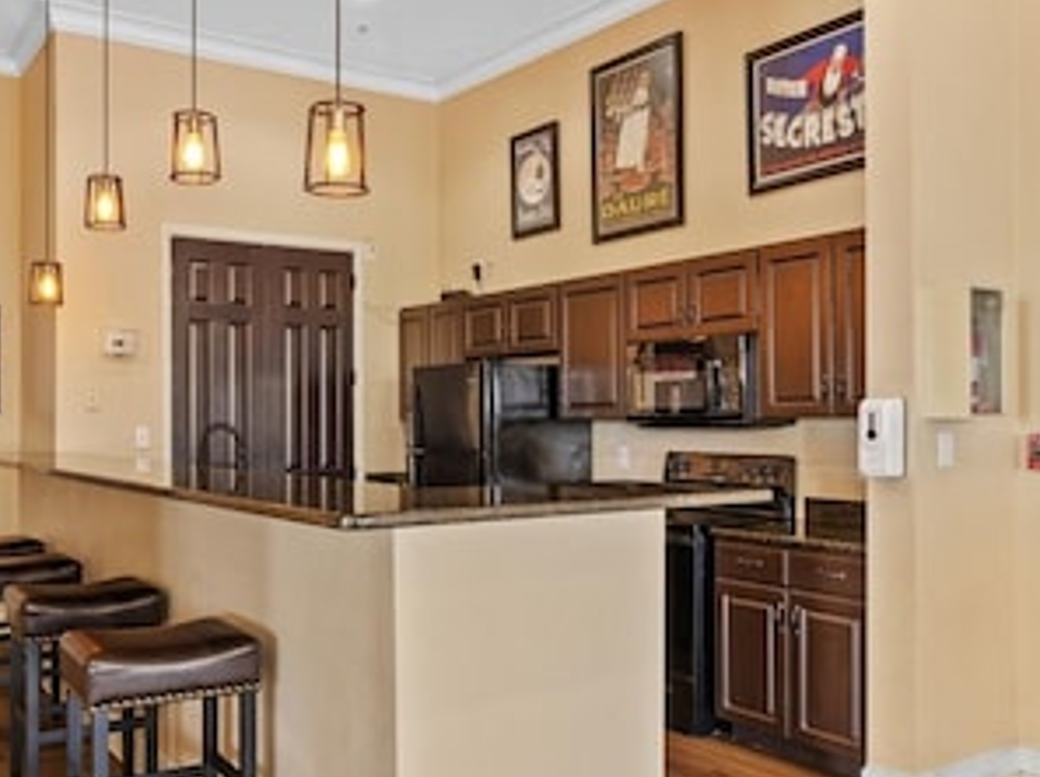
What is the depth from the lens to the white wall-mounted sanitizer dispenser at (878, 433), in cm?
358.2
